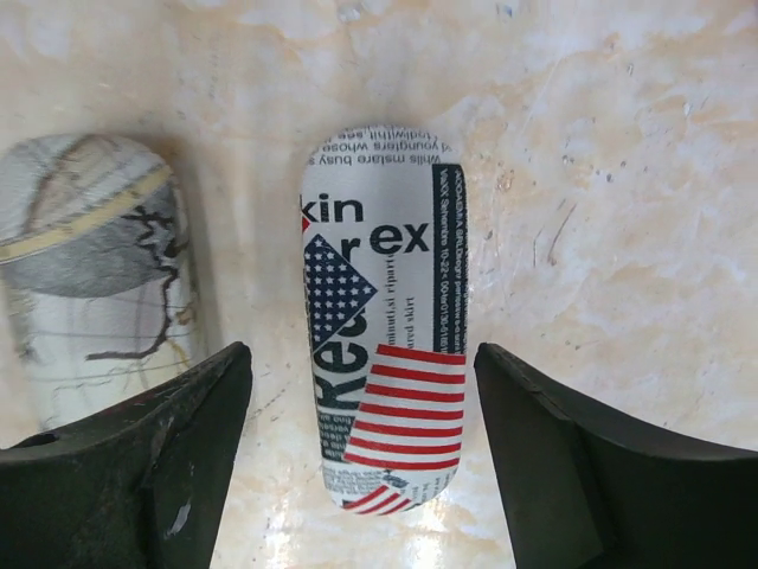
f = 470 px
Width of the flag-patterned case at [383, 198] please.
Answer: ~5.8 centimetres
